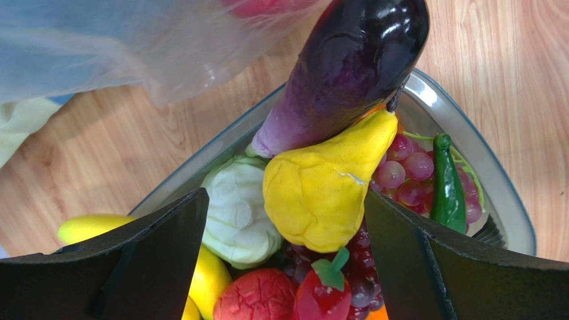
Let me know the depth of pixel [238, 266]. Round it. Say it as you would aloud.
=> Nine inches.
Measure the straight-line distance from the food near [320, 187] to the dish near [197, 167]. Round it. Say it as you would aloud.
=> Five inches.
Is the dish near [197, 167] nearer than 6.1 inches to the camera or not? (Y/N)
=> N.
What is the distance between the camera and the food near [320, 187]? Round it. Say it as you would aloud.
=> Six inches.
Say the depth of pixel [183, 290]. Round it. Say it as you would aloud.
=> Five inches.
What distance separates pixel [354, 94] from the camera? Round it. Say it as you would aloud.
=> Five inches.
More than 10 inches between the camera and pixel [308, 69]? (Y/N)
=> N.
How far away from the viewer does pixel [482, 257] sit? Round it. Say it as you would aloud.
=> Three inches.
